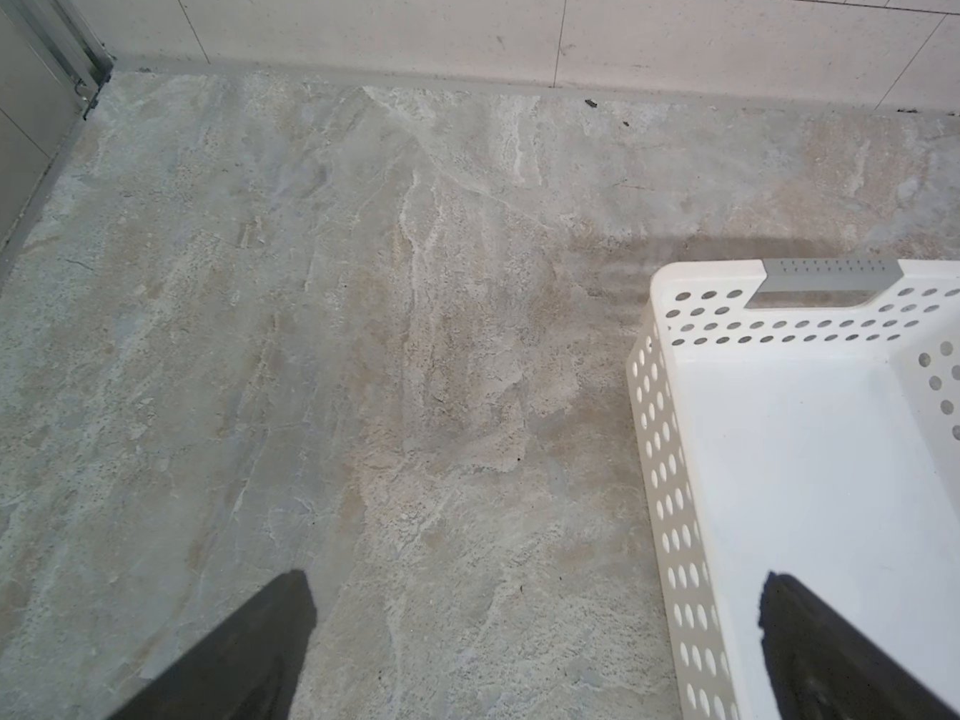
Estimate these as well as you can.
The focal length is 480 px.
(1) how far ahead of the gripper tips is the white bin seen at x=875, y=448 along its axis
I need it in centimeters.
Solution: 16.1 centimetres
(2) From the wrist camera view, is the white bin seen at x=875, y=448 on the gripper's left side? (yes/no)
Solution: no
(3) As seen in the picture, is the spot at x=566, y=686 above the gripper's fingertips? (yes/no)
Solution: no
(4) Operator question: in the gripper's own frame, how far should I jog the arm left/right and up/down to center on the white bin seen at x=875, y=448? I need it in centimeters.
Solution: right: 20.0 centimetres; down: 12.0 centimetres
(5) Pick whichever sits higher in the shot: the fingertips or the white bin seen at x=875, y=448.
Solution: the white bin seen at x=875, y=448
